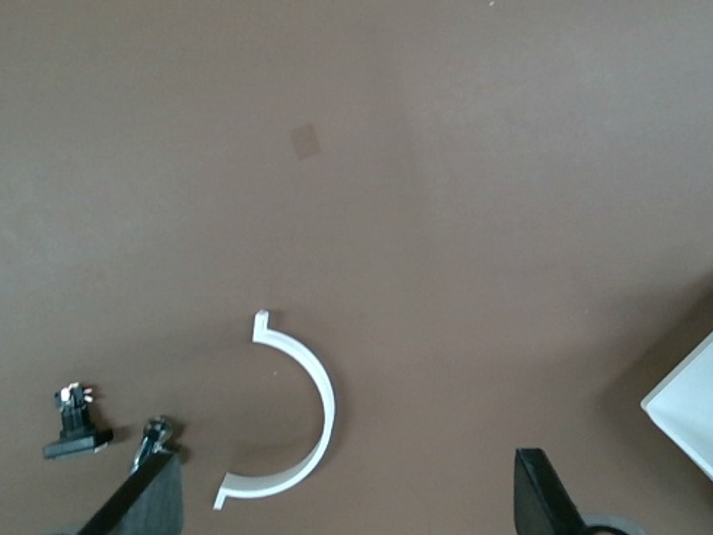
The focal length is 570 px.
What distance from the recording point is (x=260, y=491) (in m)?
0.557

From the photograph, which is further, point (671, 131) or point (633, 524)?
point (633, 524)

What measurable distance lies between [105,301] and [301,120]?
0.840 feet

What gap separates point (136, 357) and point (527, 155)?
1.387ft

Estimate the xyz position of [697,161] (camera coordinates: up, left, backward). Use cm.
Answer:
(10.1, -32.4, -51.4)

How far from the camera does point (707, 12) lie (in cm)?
49.8

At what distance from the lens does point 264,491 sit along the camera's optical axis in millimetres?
556

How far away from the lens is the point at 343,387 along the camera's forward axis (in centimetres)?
55.6

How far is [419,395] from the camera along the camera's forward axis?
554 millimetres

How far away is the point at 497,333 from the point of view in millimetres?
543

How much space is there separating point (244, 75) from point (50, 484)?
445 millimetres

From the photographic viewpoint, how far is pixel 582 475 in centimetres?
55.5

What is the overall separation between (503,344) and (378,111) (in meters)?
0.253

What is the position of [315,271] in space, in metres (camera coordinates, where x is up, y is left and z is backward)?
(-0.004, 0.038, -0.544)

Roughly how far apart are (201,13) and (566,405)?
0.509m

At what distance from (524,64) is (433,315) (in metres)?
0.251

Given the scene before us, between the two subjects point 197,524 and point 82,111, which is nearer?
point 82,111

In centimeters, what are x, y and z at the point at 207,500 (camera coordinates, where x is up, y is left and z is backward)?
(-23.2, 14.7, -57.6)

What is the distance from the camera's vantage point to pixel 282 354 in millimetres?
556

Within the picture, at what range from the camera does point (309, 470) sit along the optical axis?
0.554 m

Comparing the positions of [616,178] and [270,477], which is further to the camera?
[270,477]
